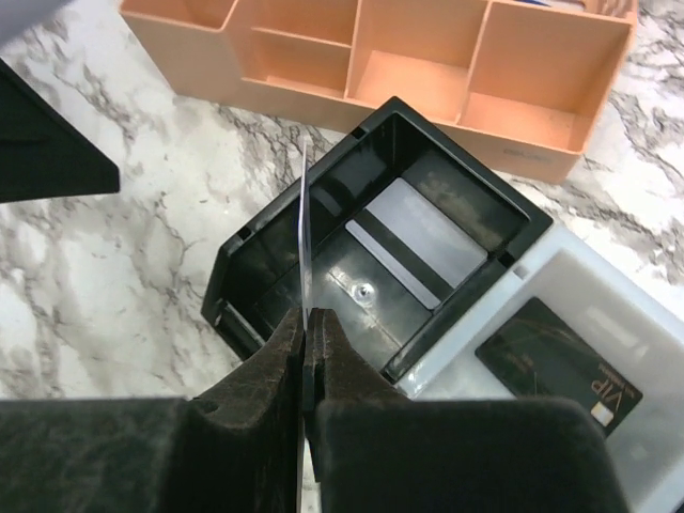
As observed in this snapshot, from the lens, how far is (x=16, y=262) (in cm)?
36.4

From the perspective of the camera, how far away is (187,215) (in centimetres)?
36.0

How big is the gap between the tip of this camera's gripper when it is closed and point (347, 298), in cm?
17.6

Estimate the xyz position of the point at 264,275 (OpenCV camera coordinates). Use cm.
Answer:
(-5.1, 1.2, 30.5)

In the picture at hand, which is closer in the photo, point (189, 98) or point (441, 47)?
point (441, 47)

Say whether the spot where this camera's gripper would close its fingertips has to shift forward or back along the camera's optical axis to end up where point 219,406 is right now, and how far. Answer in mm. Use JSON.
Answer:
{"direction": "back", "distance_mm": 77}

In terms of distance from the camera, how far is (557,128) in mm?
345

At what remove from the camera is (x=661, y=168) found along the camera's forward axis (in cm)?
33.2

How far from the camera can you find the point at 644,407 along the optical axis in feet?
0.89

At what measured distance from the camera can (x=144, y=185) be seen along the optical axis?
0.37m

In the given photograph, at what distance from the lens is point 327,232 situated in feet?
1.08

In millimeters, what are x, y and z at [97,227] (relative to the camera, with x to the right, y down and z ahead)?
(-196, -24, 365)

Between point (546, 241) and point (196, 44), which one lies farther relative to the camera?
point (196, 44)

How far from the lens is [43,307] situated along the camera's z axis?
1.144 ft

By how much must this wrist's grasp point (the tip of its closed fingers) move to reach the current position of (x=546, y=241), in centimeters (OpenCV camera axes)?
(11.6, -2.7, 9.4)

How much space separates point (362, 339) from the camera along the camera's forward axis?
1.032 feet

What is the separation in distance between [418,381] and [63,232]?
1.011 ft

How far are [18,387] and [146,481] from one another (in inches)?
15.13

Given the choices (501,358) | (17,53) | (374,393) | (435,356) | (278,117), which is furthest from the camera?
(17,53)

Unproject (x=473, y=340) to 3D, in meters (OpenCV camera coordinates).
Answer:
(0.067, 0.042, 0.235)

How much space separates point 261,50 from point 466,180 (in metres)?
0.19

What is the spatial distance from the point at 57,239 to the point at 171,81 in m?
0.16

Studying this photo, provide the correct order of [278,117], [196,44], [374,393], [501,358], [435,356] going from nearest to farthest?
[374,393] → [435,356] → [501,358] → [196,44] → [278,117]

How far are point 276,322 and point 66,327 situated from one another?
0.531ft

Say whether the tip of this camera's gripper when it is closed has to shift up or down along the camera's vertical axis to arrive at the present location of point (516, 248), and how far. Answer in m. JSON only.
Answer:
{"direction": "up", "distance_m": 0.024}

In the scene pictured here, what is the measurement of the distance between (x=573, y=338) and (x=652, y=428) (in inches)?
2.51

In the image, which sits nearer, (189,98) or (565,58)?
(565,58)
